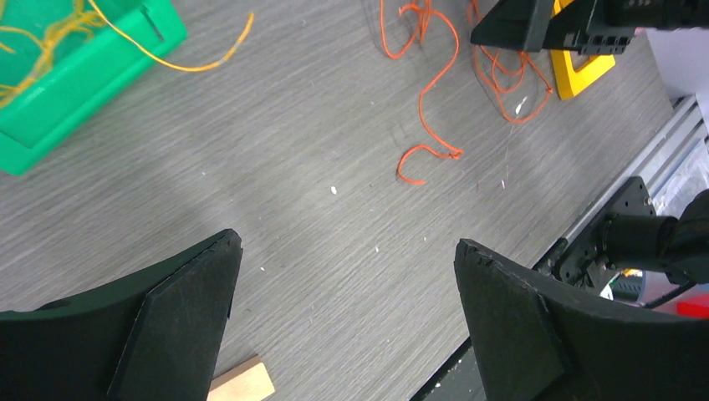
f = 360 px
The depth of the spot at [209, 214] is 24.7 cm.
The distance from the camera to the spot at [541, 69] is 40.0 cm.
Of the spot at [464, 340] and the spot at [216, 47], the one in front from the camera's view is the spot at [216, 47].
The spot at [369, 163] lies at roughly 30.2 cm from the camera.
The spot at [237, 99] is at a depth of 25.8 cm.
The spot at [244, 17] has a depth from the camera of 26.1 cm.
Going straight from the spot at [541, 69] to the spot at [216, 47] covers 34.1 cm.
